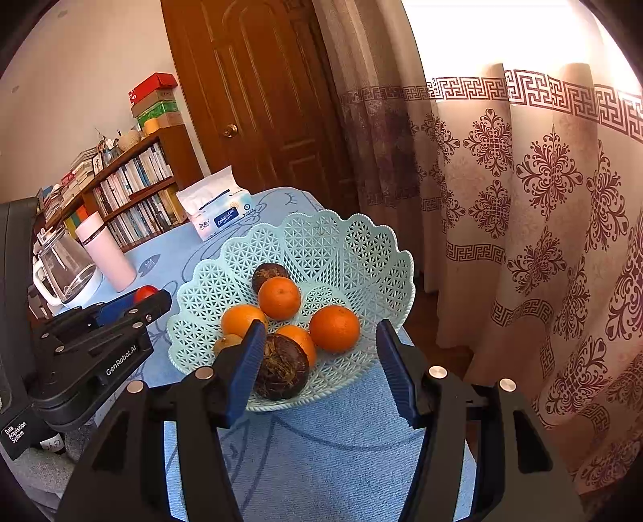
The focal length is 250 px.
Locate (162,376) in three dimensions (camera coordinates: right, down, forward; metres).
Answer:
(-0.163, 0.118, 0.201)

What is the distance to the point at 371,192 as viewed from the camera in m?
0.909

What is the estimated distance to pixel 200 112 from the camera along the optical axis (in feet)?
3.364

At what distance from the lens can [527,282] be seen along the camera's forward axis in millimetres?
310

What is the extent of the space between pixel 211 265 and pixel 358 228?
0.528 ft

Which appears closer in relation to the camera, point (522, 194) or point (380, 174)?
point (522, 194)

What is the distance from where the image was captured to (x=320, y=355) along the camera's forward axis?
7.40 inches

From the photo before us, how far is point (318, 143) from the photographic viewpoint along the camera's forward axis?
116.0 centimetres

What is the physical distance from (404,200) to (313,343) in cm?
80.3

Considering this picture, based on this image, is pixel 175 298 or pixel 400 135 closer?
pixel 175 298

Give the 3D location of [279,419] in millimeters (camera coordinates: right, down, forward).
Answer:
(-28, 113, 151)

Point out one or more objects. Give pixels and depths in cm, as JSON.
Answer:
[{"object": "dark brown fruit", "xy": [282, 371], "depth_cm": 13.3}, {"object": "patterned curtain", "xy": [523, 200], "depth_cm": 25.4}]

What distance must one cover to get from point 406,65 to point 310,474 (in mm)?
889

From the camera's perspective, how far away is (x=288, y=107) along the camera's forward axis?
3.443 ft

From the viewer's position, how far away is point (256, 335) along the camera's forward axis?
10.7 centimetres

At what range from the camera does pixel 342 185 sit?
4.192ft

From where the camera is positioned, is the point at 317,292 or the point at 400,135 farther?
the point at 400,135

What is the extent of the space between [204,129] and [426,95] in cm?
109.1
